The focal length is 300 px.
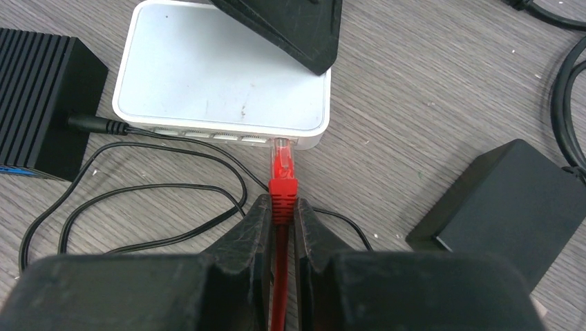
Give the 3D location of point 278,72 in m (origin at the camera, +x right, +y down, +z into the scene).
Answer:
(-0.006, -0.048, 0.148)

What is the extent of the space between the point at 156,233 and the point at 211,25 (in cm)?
10.8

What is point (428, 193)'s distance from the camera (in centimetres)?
16.4

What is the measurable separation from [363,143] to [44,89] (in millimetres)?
158

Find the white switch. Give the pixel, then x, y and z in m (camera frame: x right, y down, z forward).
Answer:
[207, 68], at (-0.040, -0.049, 0.146)

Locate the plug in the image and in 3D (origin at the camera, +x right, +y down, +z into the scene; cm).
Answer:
(282,154), at (-0.3, -0.7, 14.0)

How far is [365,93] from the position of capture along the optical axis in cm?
17.6

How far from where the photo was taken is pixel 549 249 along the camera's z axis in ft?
0.421

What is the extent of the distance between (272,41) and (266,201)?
6.9 cm

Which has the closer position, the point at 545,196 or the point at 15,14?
the point at 545,196

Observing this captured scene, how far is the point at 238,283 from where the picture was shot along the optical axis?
4.8cm

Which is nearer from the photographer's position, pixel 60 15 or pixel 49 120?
pixel 49 120

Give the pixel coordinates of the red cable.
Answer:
(278,276)

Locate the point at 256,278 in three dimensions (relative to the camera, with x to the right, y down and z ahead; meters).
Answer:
(-0.008, 0.027, 0.075)

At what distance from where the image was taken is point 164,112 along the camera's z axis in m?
0.141

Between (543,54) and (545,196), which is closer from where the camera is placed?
(545,196)

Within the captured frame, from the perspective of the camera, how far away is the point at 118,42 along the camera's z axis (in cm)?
17.2

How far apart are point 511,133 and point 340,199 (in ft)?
0.371

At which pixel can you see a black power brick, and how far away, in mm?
[504, 200], 133 mm

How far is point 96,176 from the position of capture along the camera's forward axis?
0.500 ft

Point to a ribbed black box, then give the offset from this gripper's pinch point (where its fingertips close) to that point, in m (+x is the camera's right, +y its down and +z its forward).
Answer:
(39, 111), offset (-0.108, -0.044, -0.018)

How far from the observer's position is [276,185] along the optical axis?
0.135 meters
